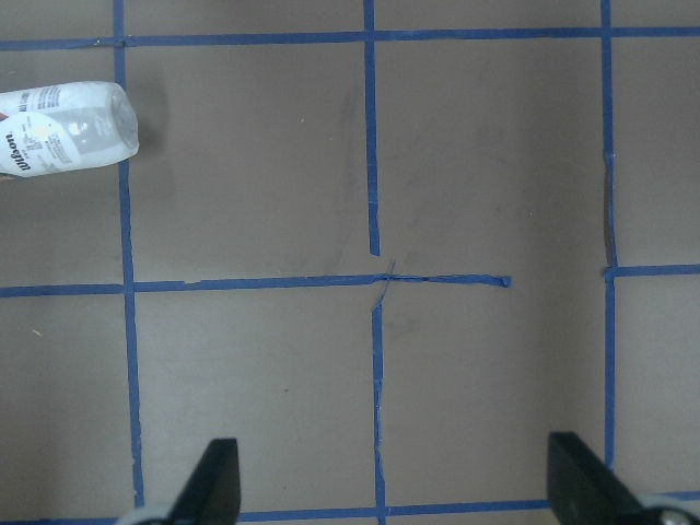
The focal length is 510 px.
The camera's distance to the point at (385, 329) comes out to 51.1 centimetres.
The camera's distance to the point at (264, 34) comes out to 49.5 centimetres.
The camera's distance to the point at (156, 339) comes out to 50.5 centimetres.
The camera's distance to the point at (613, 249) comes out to 51.3 centimetres.
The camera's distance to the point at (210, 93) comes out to 49.6 centimetres.
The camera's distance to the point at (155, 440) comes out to 51.0 centimetres.
